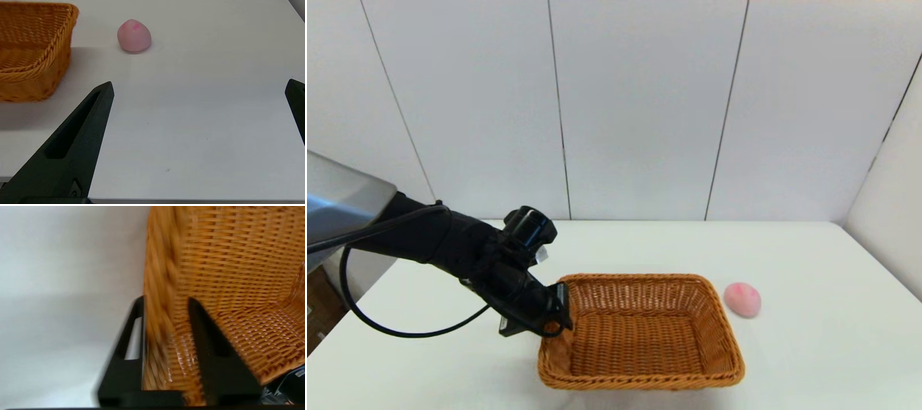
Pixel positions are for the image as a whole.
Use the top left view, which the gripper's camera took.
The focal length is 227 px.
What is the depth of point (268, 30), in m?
0.490
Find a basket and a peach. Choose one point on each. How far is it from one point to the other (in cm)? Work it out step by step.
Basket: pixel (10, 50), depth ≈ 43.0 cm
Peach: pixel (134, 36), depth ≈ 41.4 cm
Gap in the image plane ≈ 24.3 cm
Depth gap = 43.0 - 41.4 = 1.6 cm
Distance = sqrt(gap in the image plane^2 + depth gap^2) = sqrt(24.3^2 + 1.6^2) = 24.4 cm
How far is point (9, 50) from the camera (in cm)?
43.0
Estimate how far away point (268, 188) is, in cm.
25.2
